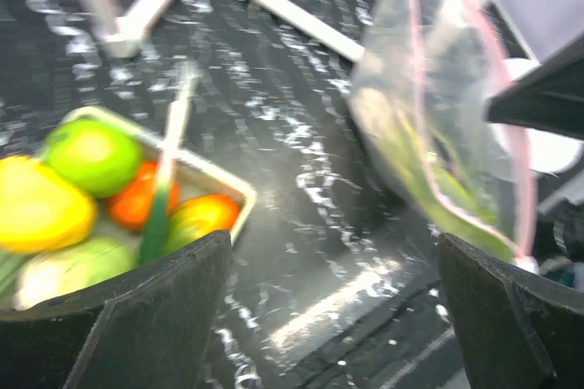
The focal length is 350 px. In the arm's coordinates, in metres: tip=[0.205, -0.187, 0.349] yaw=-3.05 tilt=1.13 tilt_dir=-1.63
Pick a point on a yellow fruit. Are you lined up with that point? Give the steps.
Yellow fruit: pixel (49, 211)
Going straight down, the gripper lands at: (259, 268)
Offset right in the image ≈ -0.195 m
Offset up in the image ≈ 0.042 m
Image right, in the arm's axes = (cos(yaw), sin(yaw)) = (cos(-3.05), sin(-3.05)) = (-0.996, -0.091)
Image up, in the arm's axes = (-sin(yaw), cos(yaw)) = (0.091, -0.996)
Move = offset right × image right + offset up × image up = -0.195 × (-0.996, -0.091) + 0.042 × (0.091, -0.996) = (0.198, -0.024) m
Goal = tip + move = (0.205, -0.187) + (0.198, -0.024) = (0.403, -0.211) m
Distance to move = √(0.198² + (-0.024)²) = 0.199 m
Lined up (within 0.02 m)? 0.199 ≥ 0.02, so no
